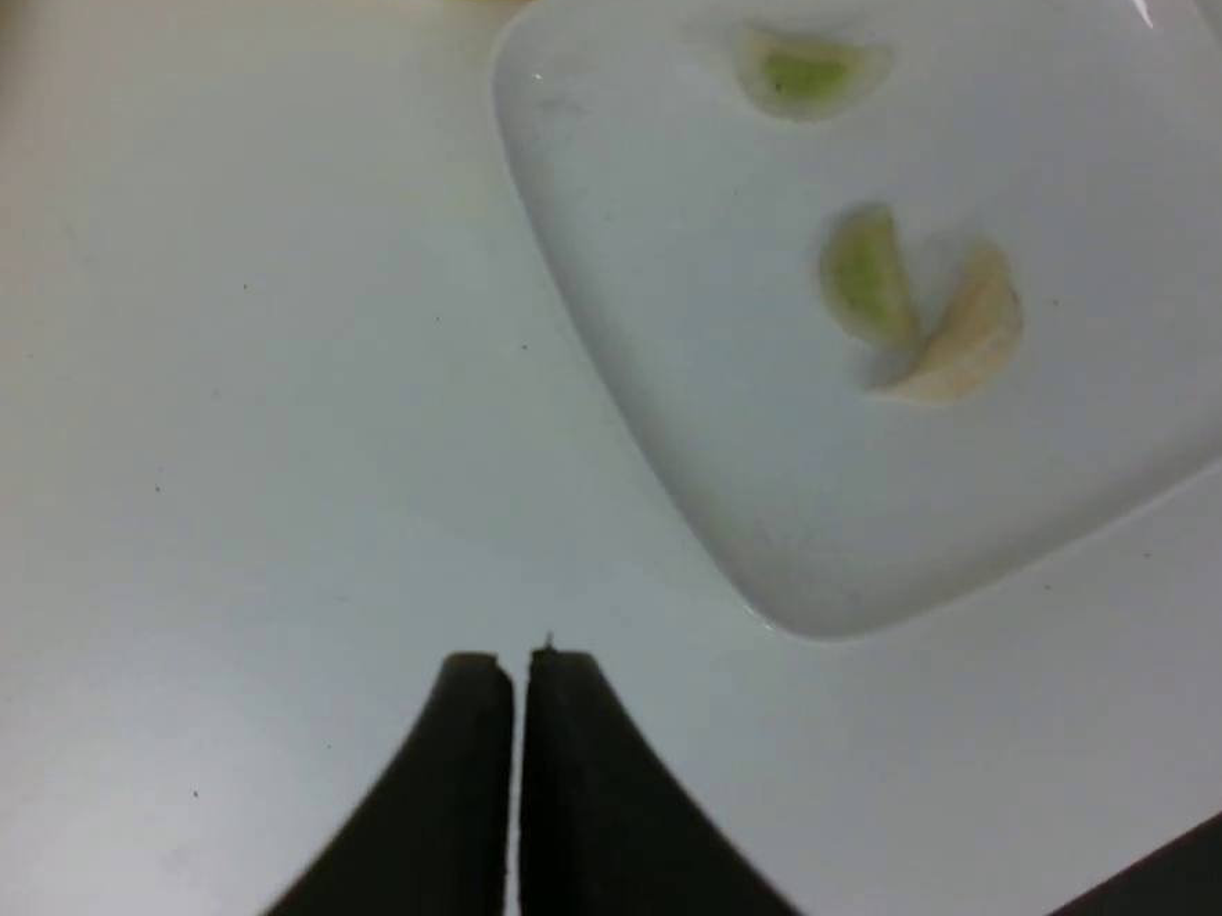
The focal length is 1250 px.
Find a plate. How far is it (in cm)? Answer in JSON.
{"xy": [1127, 377], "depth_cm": 41.8}
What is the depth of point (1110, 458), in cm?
41.5
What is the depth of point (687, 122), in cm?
41.8
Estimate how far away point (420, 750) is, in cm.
9.4
